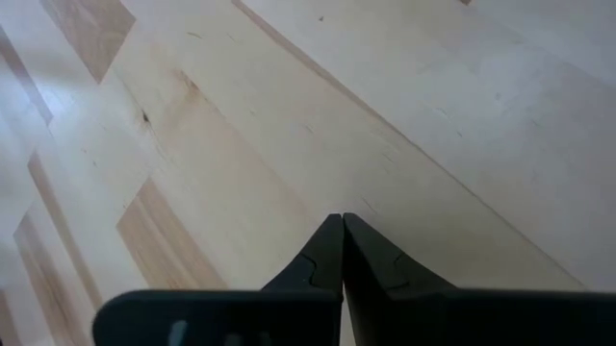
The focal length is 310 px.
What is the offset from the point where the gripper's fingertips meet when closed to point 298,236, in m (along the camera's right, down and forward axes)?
(-0.015, 0.005, 0.010)

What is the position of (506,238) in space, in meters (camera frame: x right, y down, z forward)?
(0.056, 0.019, 0.089)

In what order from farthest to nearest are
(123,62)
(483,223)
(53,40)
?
(53,40) > (123,62) > (483,223)

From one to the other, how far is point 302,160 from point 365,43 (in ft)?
0.158

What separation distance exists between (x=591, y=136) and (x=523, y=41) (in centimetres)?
3.2

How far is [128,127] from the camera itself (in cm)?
17.0

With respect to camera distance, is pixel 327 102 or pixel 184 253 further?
pixel 184 253

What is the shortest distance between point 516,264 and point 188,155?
0.136m

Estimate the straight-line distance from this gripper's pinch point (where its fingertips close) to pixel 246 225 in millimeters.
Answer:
43

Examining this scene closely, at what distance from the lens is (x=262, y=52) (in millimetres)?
132

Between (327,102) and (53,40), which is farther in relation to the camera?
(53,40)

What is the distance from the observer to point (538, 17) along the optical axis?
0.089 metres

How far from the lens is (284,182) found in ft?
0.405

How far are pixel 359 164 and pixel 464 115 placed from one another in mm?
37

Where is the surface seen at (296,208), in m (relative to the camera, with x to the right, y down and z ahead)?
(-0.006, 0.013, 0.120)

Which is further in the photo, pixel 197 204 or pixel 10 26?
pixel 10 26

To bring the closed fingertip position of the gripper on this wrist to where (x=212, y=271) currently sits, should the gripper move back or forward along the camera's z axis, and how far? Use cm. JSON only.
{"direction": "forward", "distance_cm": 2.8}

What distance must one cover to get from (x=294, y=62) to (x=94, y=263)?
15.9 centimetres

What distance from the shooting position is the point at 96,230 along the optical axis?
0.580 ft

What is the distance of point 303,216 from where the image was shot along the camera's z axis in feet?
0.390

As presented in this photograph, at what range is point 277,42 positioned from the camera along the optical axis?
0.129 meters

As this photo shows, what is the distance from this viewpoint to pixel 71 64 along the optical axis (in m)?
0.200

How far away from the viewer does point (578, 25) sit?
0.084m

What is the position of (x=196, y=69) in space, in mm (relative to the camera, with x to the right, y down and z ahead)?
(-55, -50, 149)

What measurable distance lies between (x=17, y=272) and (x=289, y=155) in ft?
0.740

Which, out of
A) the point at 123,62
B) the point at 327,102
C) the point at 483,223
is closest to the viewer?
the point at 483,223

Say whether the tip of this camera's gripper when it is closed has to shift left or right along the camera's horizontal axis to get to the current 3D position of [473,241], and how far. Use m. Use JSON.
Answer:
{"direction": "right", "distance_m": 0.038}
